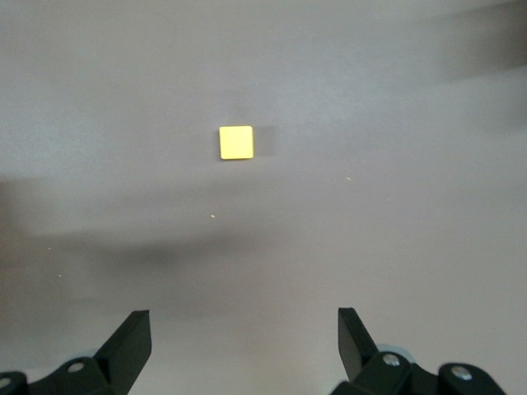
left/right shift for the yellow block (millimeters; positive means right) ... -34
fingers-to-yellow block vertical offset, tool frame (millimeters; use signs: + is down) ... -116
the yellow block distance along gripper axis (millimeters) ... 355
